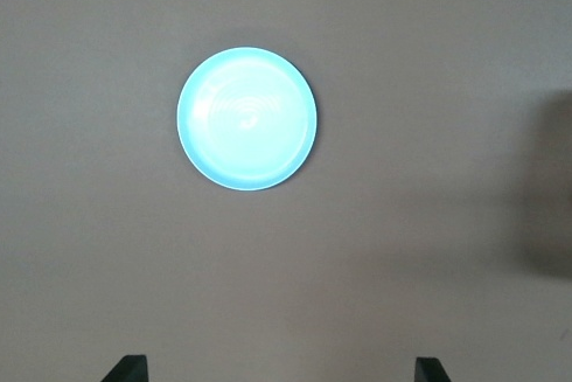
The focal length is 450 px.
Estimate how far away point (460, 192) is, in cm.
61.7
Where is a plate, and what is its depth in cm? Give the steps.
Position in the image: (248, 106)
Edges: (246, 48), (246, 189)
Size in pixels = 189 - 48 = 141 px
Physical size ~ 18.4 cm
Distance from the camera = focal length * physical size / size in pixels = 450 * 18.4 / 141 = 58.7 cm
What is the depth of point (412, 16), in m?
0.58
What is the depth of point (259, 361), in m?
0.67
